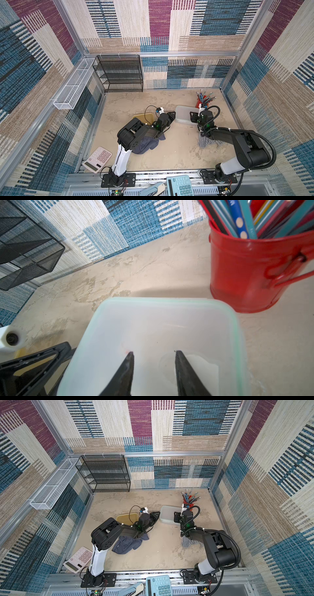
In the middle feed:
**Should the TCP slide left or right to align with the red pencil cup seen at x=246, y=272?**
Right

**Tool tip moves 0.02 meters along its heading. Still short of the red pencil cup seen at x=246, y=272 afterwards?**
Yes

